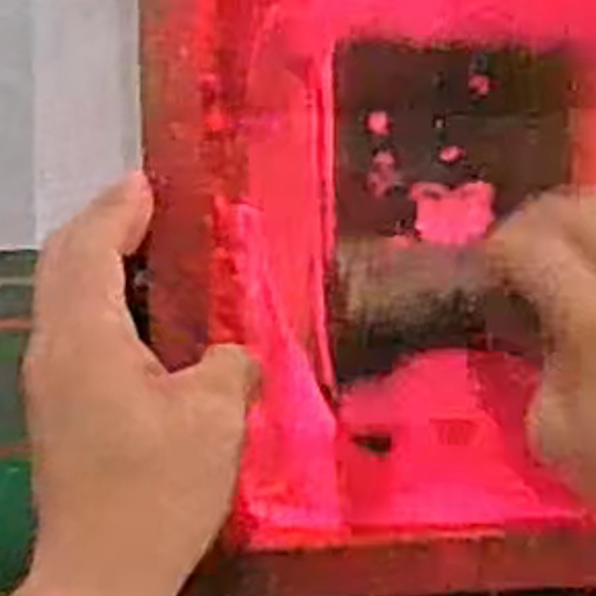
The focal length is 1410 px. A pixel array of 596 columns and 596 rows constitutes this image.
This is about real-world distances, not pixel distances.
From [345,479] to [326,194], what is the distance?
4.31 inches

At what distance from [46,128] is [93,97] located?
0.94 inches

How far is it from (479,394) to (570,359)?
0.098 meters

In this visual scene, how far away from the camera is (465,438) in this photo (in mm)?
539

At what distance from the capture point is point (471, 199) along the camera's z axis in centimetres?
55.9

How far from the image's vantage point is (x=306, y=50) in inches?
21.64

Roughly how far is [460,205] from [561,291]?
0.121 meters

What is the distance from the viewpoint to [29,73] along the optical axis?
0.550 m

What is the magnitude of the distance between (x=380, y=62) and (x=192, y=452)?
0.599ft

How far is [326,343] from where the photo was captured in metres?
0.550

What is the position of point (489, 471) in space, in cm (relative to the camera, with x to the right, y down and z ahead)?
(7.2, 6.4, 53.6)

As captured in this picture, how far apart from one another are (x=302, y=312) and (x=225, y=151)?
6.9 centimetres

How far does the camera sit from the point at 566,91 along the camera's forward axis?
562 mm

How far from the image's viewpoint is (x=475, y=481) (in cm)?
53.7

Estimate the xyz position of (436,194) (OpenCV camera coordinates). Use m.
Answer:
(0.055, -0.041, 0.558)

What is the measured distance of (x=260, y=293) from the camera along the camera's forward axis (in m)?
0.550

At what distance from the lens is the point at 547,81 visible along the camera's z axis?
0.561 metres

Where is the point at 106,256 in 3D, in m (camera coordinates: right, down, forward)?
(-0.065, -0.014, 0.478)
